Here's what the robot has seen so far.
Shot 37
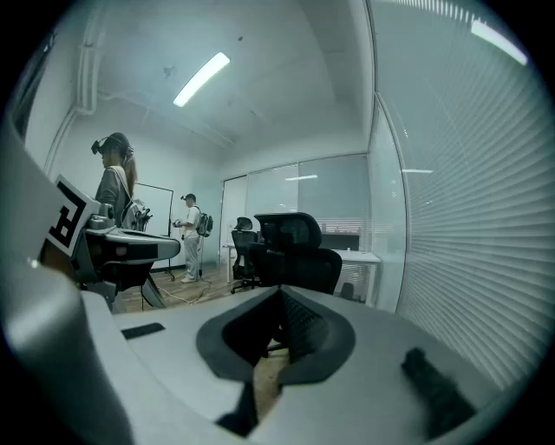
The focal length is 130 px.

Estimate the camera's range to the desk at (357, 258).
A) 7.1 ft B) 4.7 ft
B
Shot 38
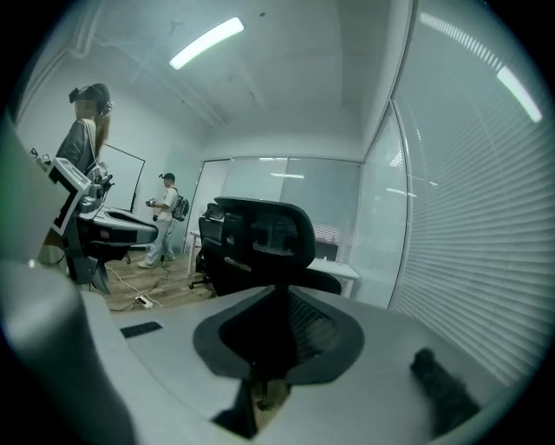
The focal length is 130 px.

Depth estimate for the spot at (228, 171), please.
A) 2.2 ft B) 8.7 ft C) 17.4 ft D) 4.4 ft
B
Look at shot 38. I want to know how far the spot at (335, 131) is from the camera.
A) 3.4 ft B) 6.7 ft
B
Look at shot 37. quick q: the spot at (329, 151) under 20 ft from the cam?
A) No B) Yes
B
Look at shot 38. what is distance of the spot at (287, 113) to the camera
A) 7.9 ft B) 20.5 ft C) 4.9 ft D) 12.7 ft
A
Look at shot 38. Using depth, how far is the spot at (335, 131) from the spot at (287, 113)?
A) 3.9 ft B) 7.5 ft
A
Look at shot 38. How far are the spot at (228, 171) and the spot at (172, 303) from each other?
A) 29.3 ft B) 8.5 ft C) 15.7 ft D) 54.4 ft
B
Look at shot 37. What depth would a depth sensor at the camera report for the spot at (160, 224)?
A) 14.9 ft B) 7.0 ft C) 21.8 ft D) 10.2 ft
B
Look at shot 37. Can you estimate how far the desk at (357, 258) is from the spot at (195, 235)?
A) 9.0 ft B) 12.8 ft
A
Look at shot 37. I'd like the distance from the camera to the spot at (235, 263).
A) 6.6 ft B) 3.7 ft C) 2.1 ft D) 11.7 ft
A
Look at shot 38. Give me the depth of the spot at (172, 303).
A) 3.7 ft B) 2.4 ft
A
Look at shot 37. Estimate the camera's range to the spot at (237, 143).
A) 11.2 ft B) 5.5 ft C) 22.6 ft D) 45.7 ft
A
